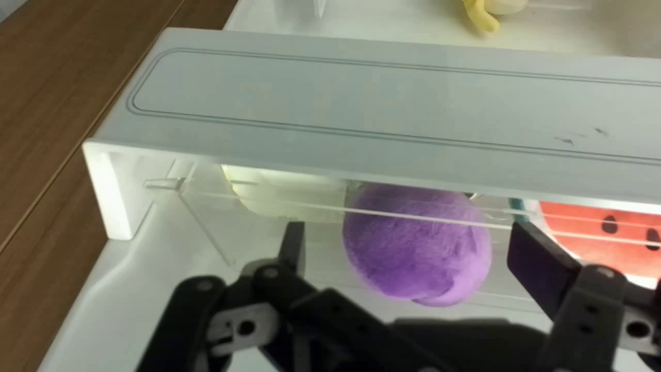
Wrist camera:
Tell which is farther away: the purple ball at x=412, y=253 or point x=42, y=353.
Point x=42, y=353.

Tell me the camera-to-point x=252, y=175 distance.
10 inches.

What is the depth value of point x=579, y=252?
8 inches.

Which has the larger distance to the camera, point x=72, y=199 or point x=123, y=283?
Point x=72, y=199.

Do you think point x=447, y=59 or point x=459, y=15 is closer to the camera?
Point x=447, y=59.

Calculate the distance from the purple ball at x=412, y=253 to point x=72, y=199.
21 inches.

